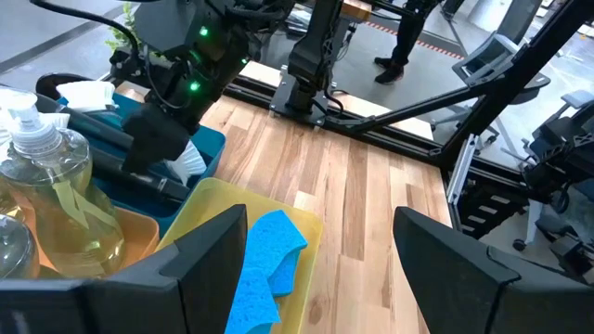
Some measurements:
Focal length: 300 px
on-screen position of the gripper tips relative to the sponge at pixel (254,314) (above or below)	Above.
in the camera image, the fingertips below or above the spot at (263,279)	Above.
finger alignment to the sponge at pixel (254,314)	0.06 meters to the left and 0.22 meters down.
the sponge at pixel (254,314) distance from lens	0.34 meters.
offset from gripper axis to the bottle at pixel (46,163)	0.21 meters to the left and 0.02 meters down.
